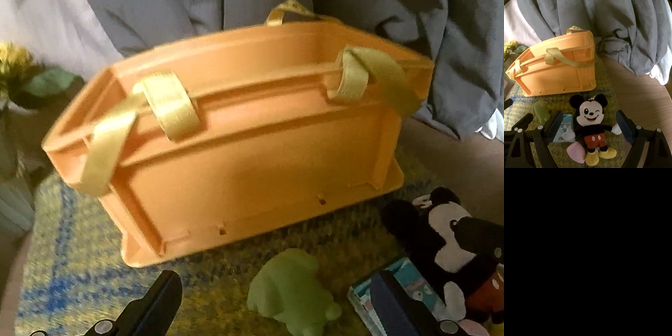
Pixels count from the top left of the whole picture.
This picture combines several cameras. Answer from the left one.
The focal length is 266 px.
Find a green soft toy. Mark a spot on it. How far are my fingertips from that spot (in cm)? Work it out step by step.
Where the fingertips would meet: at (275, 270), depth ≈ 13.1 cm
Green soft toy: at (292, 297), depth ≈ 15.5 cm
Ahead = object depth - fingertip depth = 15.5 - 13.1 = 2.4 cm
Right of the fingertips ≈ 1.0 cm
Down from the fingertips ≈ 2.3 cm
Distance = sqrt(ahead^2 + right^2 + down^2) = sqrt(2.4^2 + 1.0^2 + 2.3^2) = 3.5 cm
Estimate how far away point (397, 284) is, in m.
0.093
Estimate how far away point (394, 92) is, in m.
0.153
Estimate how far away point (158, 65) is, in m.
0.250
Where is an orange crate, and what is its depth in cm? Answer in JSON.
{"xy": [254, 149], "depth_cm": 18.0}
